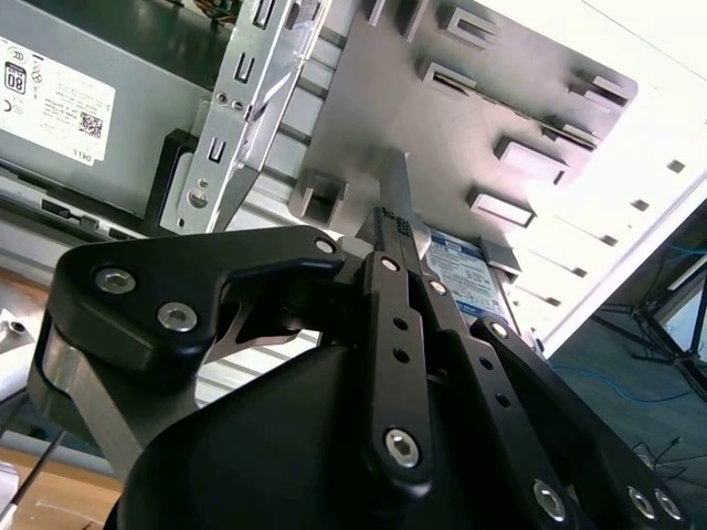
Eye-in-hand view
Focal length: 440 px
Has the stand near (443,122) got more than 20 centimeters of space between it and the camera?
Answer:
yes
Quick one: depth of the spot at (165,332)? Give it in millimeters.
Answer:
70 millimeters
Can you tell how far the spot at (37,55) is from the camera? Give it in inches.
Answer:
7.4 inches
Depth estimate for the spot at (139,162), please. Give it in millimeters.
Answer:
211 millimeters
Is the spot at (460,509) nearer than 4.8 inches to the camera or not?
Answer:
yes
